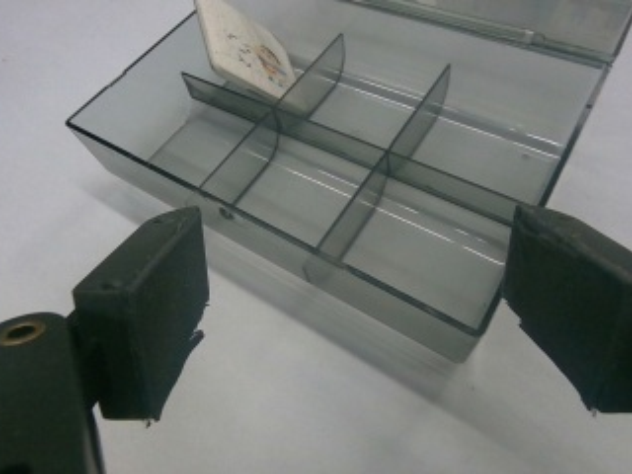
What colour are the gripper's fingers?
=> The gripper's fingers are black.
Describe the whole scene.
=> A see-through plastic box with its lid open and its inside split into compartments rests on a pale surface. A flat, light-coloured piece with a printed design leans in one of the far compartments, and the other compartments look empty. Dark gripper fingers show at the left and right edges of the view.
Can you tell me which is farther away, the spot at (228, 346) or the spot at (97, 257)?
=> The spot at (97, 257).
So how far away from us is the white card @ (245, 44) in this picture?
=> Around 20.7 centimeters.
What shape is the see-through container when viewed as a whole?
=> A rectangular box
